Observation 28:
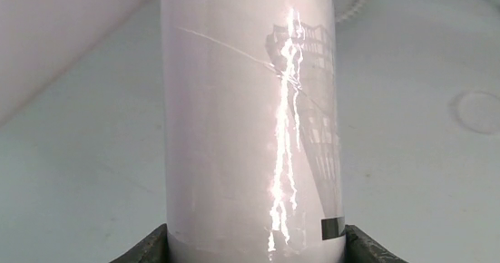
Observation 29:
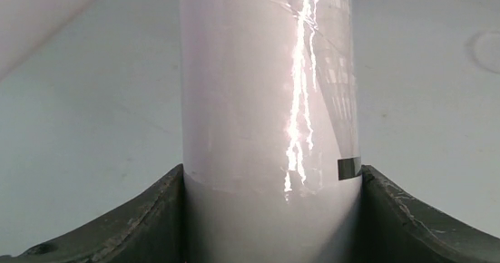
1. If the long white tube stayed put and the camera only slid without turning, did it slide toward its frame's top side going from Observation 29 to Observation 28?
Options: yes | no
yes
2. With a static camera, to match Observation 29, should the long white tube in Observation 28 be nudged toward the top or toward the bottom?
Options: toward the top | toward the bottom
toward the top
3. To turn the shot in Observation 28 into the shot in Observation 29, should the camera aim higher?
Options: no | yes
no
